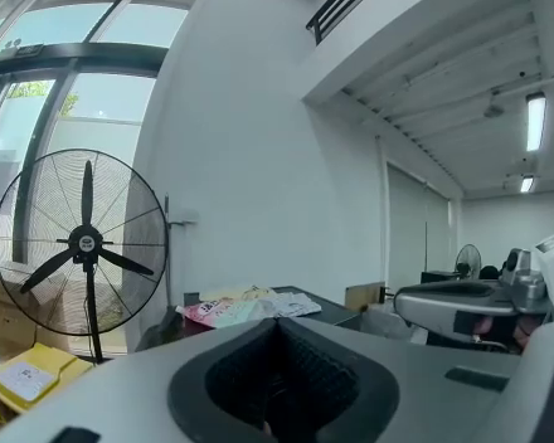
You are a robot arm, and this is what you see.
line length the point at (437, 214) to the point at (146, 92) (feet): 16.3
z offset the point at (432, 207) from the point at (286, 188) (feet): 5.9
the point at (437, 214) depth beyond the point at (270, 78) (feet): 6.4
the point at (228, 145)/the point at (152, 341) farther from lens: point at (228, 145)
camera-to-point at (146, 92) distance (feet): 4.0
